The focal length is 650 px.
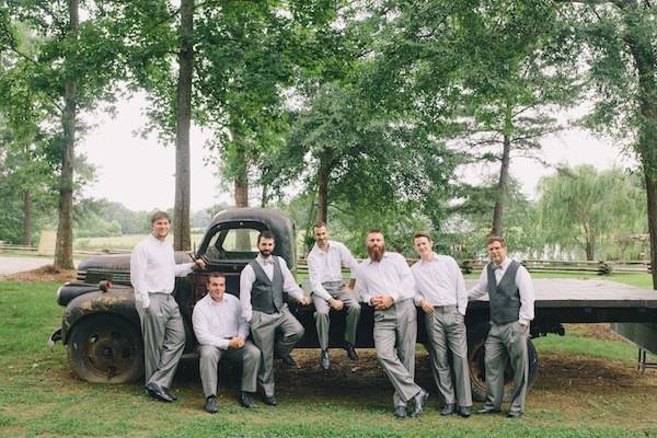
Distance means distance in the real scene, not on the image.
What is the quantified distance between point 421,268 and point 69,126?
50.3ft

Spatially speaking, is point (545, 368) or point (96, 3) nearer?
point (545, 368)

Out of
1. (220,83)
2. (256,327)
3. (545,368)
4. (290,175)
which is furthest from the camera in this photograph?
(290,175)

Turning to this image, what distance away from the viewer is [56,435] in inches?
219

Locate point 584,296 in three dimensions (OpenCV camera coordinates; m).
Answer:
(2.88, 0.87, 7.32)

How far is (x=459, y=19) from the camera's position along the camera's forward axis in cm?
1173

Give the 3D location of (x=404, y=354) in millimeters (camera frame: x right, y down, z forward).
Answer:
(796, 1414, 6797)

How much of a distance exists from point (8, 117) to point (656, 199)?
662 inches

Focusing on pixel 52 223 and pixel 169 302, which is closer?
pixel 169 302

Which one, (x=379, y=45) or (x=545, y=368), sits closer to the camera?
(x=545, y=368)

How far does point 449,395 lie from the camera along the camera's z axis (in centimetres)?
668

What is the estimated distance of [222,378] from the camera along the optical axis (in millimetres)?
8078

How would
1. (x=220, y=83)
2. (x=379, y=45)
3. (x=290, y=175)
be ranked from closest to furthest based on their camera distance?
1. (x=379, y=45)
2. (x=220, y=83)
3. (x=290, y=175)

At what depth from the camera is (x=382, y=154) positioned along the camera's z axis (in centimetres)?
2142

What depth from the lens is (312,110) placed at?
21.0m

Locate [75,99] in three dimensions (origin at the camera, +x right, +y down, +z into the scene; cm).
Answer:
(-739, -350, 1895)

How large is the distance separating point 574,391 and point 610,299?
1.35m

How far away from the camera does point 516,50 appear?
1152 centimetres

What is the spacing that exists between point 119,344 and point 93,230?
220 feet

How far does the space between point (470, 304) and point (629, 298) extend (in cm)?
172

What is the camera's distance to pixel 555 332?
7.75 metres

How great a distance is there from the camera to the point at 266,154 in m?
21.8

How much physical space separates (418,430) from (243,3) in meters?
10.0
